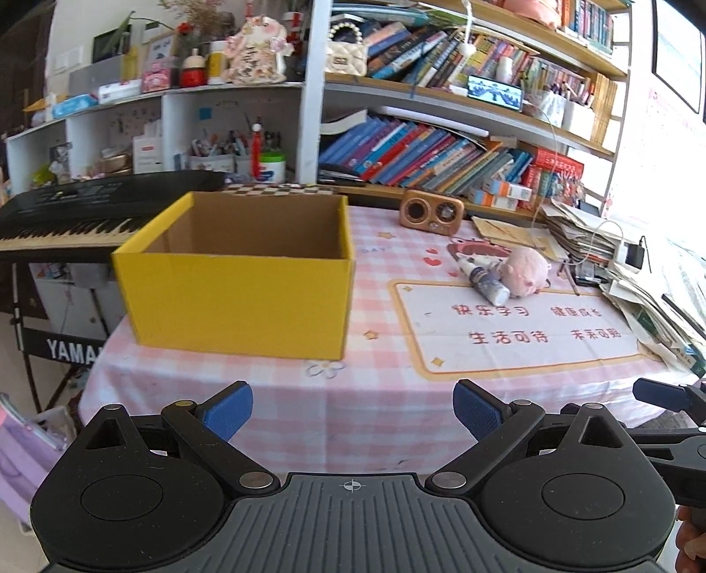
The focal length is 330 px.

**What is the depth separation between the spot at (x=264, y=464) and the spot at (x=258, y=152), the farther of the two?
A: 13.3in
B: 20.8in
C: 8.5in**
A: 13.3in

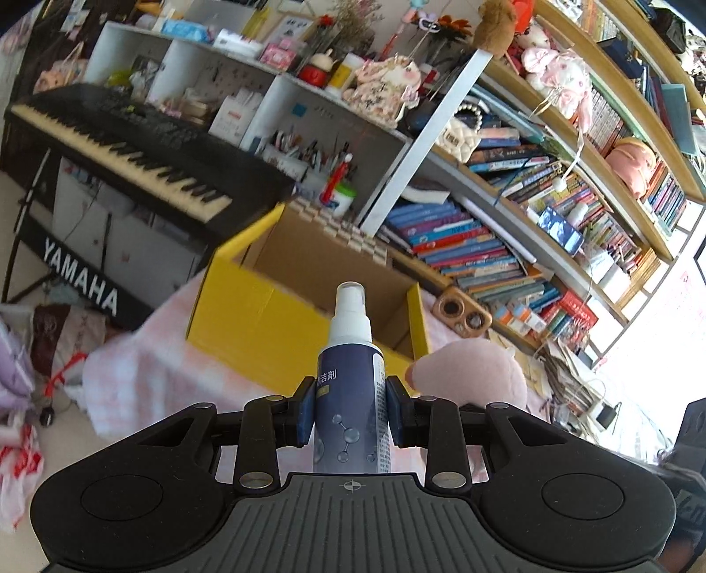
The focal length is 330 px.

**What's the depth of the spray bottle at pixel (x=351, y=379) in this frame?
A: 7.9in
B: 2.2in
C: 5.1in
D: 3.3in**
C: 5.1in

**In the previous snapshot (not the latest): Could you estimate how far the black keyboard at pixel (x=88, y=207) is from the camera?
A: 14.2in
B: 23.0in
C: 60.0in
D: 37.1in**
B: 23.0in

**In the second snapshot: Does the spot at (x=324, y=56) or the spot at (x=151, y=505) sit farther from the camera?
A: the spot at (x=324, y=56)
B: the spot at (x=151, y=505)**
A: the spot at (x=324, y=56)

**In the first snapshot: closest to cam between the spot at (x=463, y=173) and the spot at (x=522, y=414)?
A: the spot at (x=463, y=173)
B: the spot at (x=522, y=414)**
B: the spot at (x=522, y=414)

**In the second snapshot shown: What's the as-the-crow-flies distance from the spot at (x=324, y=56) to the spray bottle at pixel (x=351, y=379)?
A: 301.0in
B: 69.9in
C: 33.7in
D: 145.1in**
C: 33.7in

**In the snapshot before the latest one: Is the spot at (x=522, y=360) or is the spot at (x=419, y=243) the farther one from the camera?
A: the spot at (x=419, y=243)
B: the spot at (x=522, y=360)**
A: the spot at (x=419, y=243)

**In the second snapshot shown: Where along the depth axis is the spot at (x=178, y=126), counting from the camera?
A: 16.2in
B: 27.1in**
B: 27.1in

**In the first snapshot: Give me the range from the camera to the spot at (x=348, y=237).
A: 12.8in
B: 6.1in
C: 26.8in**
A: 12.8in

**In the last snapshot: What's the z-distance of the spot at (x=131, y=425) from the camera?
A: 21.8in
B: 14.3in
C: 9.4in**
B: 14.3in

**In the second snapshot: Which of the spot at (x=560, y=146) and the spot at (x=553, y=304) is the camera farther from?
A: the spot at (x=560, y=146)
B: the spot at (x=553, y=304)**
B: the spot at (x=553, y=304)

